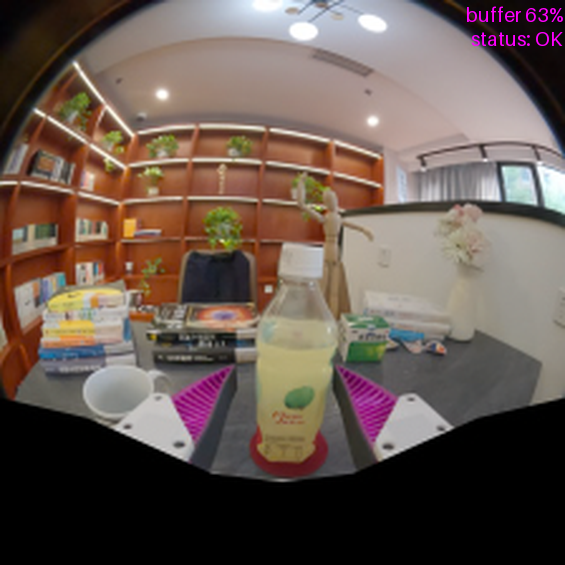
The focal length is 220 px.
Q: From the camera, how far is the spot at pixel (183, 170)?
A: From the look of it, the spot at pixel (183, 170) is 2.03 m from the camera.
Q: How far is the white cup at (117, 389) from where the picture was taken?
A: The white cup at (117, 389) sits 0.15 m from the camera.
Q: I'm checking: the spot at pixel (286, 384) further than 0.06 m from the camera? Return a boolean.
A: true
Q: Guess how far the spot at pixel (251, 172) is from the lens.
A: In camera coordinates, the spot at pixel (251, 172) has a depth of 2.22 m.
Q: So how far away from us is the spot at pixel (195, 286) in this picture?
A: In this image, the depth of the spot at pixel (195, 286) is roughly 0.96 m.
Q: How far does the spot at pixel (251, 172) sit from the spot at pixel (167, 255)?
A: The distance of the spot at pixel (167, 255) from the spot at pixel (251, 172) is about 1.30 m.
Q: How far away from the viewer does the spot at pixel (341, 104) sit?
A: Seen from the camera, the spot at pixel (341, 104) lies at a depth of 1.60 m.
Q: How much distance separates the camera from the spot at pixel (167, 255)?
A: Seen from the camera, the spot at pixel (167, 255) lies at a depth of 2.16 m.
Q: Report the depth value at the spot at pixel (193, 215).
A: The spot at pixel (193, 215) is at a depth of 2.15 m.
